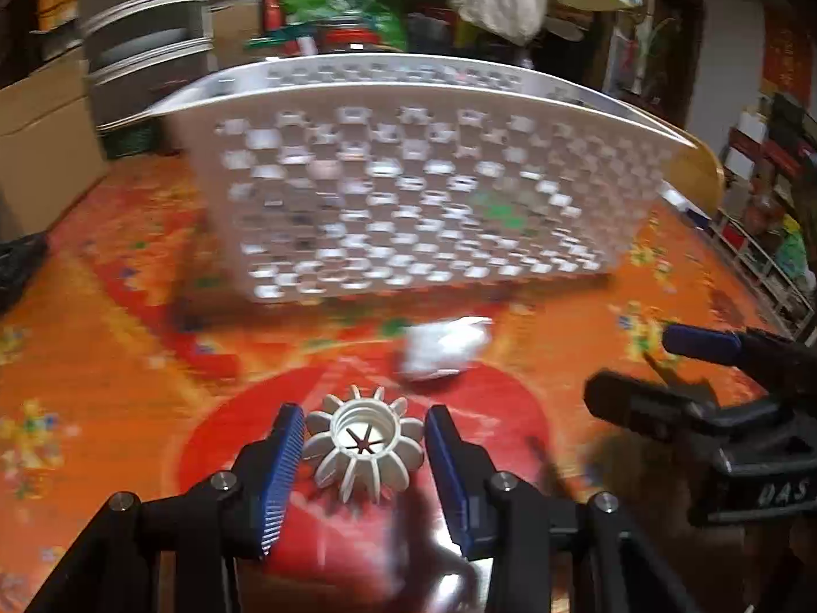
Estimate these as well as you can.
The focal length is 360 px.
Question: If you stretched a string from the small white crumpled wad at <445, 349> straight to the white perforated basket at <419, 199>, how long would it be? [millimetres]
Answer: Approximately 67mm

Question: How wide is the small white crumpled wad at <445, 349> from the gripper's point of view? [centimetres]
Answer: Approximately 2.6cm

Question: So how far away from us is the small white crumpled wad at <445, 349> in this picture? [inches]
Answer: Approximately 6.0in

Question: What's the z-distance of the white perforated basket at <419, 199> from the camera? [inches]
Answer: Approximately 5.8in

